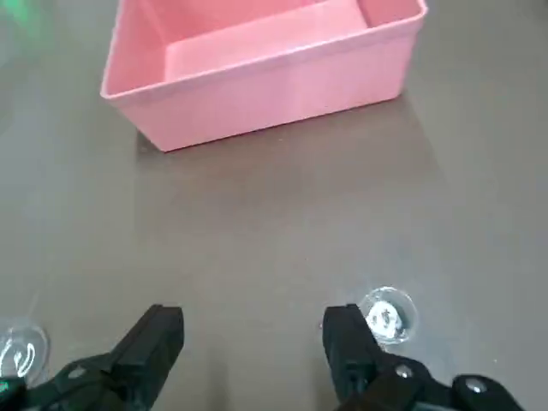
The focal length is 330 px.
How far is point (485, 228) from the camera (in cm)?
29.5
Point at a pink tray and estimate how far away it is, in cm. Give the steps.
Position in the image: (193, 80)
Edges: (104, 75), (404, 75)
Size in pixels = 404 - 104 = 300 px
Actual size ≈ 31.3 cm
Depth = focal length * actual size / size in pixels = 330 * 31.3 / 300 = 34.4 cm
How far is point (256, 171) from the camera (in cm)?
37.2
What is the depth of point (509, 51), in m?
0.385
